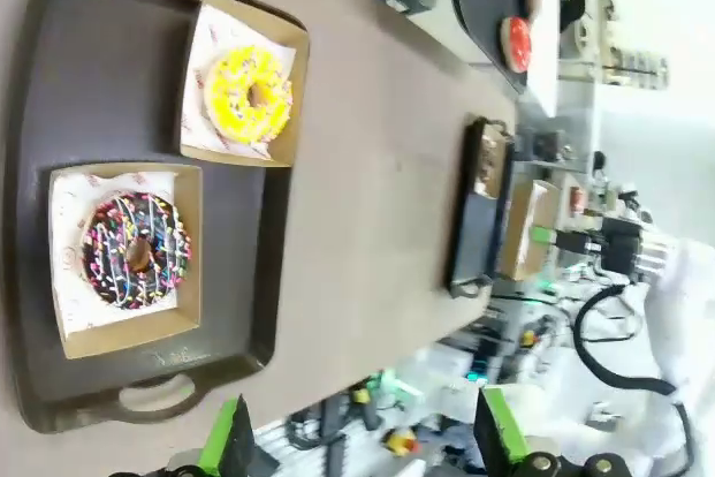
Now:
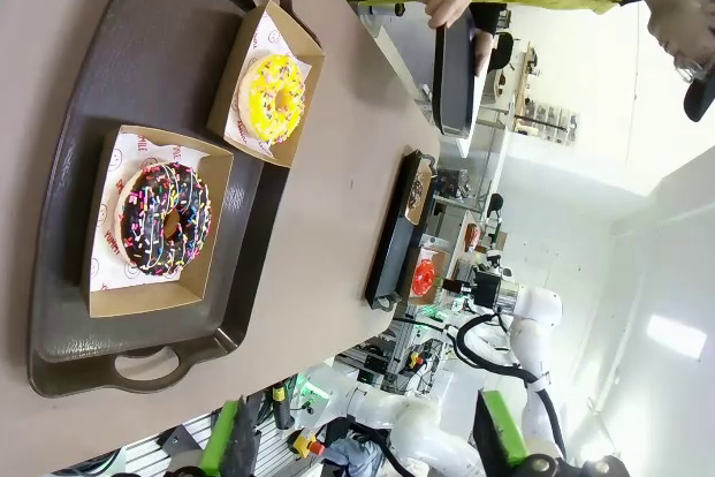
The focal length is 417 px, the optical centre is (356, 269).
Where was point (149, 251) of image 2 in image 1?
[114, 288]
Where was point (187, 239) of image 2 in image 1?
[159, 267]
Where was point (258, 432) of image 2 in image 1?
[342, 435]
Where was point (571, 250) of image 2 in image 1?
[682, 204]
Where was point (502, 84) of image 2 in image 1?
[584, 36]
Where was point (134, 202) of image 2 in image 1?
[88, 241]
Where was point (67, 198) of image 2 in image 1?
[32, 249]
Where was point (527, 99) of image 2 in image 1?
[613, 48]
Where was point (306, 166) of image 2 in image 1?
[327, 158]
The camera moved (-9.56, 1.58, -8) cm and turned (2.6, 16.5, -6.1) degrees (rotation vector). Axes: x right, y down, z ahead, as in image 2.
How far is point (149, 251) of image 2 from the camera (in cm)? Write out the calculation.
Match in image 1: (114, 288)
Lens distortion: too large to triangulate
Depth: about 29.5 cm
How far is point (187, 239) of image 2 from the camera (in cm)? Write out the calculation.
Match in image 1: (159, 267)
Lens distortion: too large to triangulate
Depth: about 33.1 cm
